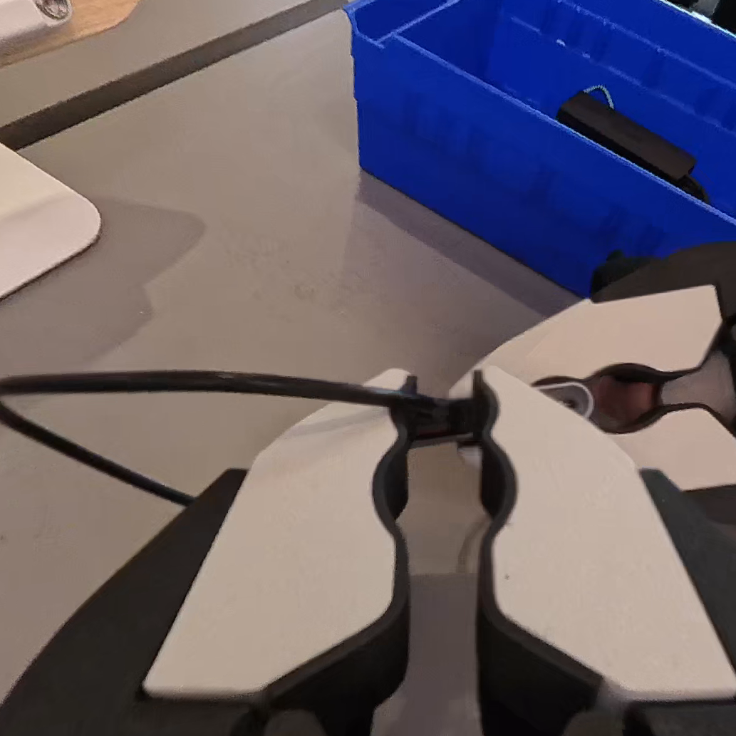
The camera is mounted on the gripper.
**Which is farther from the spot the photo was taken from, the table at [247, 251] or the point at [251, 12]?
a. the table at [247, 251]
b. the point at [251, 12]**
b

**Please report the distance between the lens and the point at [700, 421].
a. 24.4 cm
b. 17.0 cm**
b

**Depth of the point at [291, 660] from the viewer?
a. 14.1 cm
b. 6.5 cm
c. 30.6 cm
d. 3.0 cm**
b

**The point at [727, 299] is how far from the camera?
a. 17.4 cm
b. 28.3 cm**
a

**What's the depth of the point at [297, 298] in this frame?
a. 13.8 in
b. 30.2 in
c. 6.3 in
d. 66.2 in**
a

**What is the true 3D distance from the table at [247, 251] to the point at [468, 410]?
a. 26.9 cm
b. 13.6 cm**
a

